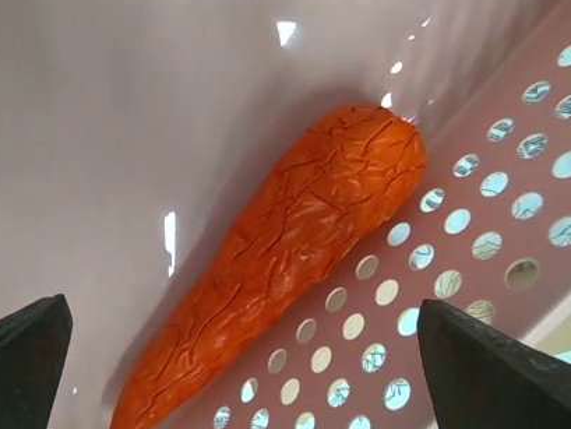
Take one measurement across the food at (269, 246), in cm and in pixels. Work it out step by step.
Real size ≈ 12.7 cm
Edges: (125, 383), (404, 121)
Size in the image = √((404 − 125)² + (383 − 121)²) = 383 px
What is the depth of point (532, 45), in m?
0.195
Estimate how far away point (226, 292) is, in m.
0.190
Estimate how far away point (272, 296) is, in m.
0.186
